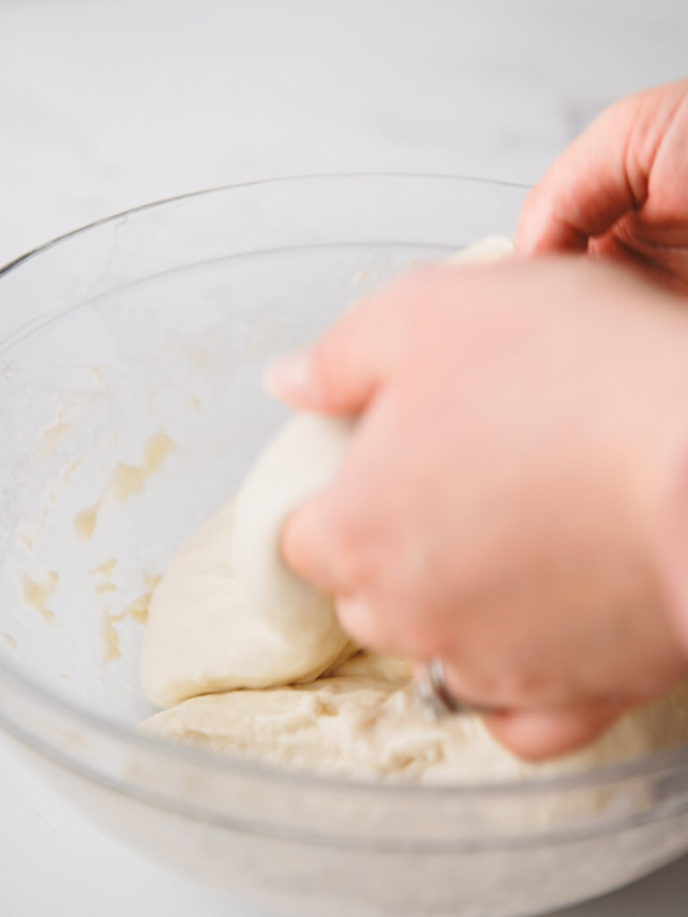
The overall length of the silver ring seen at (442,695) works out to 2.0 cm.
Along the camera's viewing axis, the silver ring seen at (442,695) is 35.9 cm out.
